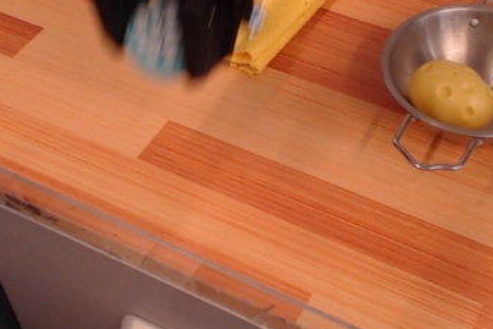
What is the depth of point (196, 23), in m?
0.38
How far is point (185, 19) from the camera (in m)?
0.38
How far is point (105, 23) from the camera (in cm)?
41.4
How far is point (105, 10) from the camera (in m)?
0.41
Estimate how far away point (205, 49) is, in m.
0.39
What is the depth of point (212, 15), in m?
0.37
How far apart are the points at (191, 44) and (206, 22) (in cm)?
1.7
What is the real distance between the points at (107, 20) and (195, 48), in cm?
5.3
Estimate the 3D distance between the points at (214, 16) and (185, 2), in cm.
1.4
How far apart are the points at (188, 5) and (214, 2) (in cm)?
1.1
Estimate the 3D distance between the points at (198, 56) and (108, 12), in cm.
5.2
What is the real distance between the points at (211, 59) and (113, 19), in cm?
5.0
